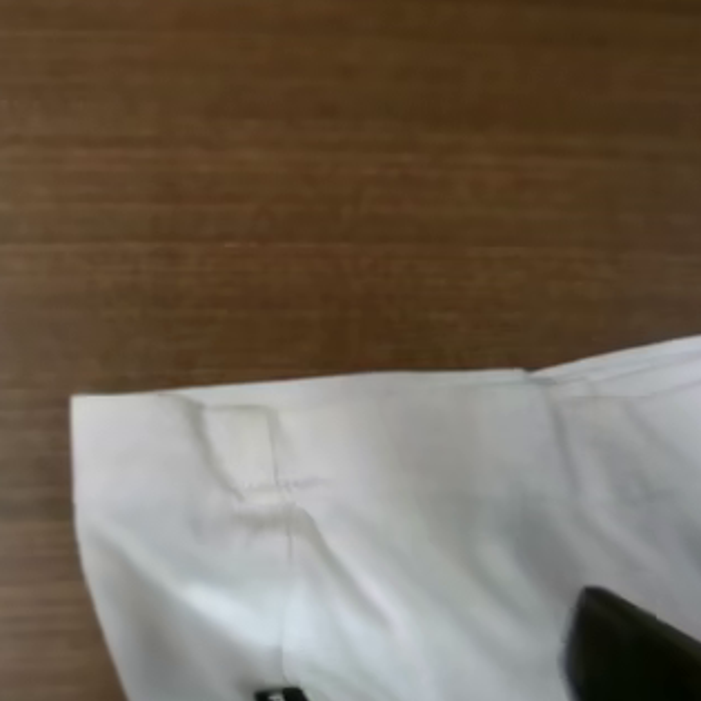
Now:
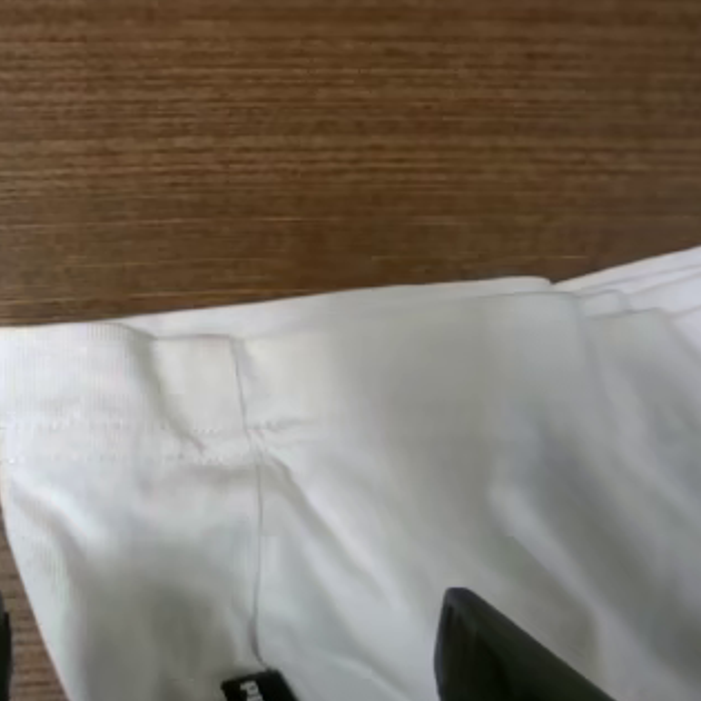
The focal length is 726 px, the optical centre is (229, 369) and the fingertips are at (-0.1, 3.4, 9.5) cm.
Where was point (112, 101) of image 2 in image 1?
[175, 212]
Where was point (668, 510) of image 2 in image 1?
[627, 560]
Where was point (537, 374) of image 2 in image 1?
[516, 447]
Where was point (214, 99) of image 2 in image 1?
[258, 212]
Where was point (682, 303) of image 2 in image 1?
[641, 390]
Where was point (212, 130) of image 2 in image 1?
[256, 237]
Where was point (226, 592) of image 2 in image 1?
[258, 618]
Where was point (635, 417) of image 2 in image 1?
[600, 483]
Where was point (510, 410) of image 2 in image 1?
[493, 475]
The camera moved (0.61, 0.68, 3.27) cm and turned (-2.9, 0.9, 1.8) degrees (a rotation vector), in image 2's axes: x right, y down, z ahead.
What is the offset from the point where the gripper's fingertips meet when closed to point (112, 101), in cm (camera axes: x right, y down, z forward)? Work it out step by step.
Match in image 1: (175, 212)
Lens distortion: small
Without the rotation = (175, 212) rotated by (2.9, -0.9, -1.8) degrees = (157, 175)
Shift in y = 175 - 101 = 74 px
Pixels from centre = 175 - 369 = -194 px
Depth = (focal length * move down - pixels from centre * move ahead) / shift = (726 * 0.68 - (-194) * 3.27) / 74 = (493.68 - (-634.38)) / 74 = 1128.06 / 74 = 15.2 cm
Right of the camera = (x - centre x) * depth / focal length = (112 - 229) * 15.2 / 726 = -2.4 cm
Down from the camera = (y - centre y) * depth / focal length = (101 - 369) * 15.2 / 726 = -5.6 cm
Offset = (right, down, depth) - fingertips = (-2.4, -5.6, 15.2) - (-0.1, 3.4, 9.5) = (-2.3, -9.0, 5.7) cm
Between the fingers? no
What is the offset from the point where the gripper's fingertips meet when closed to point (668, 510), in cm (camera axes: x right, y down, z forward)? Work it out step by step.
Match in image 1: (627, 560)
Lens distortion: small
Without the rotation = (627, 560) rotated by (2.9, -0.9, -1.8) degrees = (613, 508)
Shift in x = 613 - 668 = -55 px
Pixels from centre = 613 - 229 = 384 px
Depth = (focal length * move right - pixels from centre * move ahead) / shift = (726 * 0.61 - 384 * 3.27) / (-55) = (442.86 - 1255.68) / (-55) = -812.82 / (-55) = 14.8 cm
Right of the camera = (x - centre x) * depth / focal length = (668 - 229) * 14.8 / 726 = 8.9 cm
Down from the camera = (y - centre y) * depth / focal length = (510 - 369) * 14.8 / 726 = 2.9 cm
Offset = (right, down, depth) - fingertips = (8.9, 2.9, 14.8) - (-0.1, 3.4, 9.5) = (9.0, -0.5, 5.3) cm
Between the fingers? no
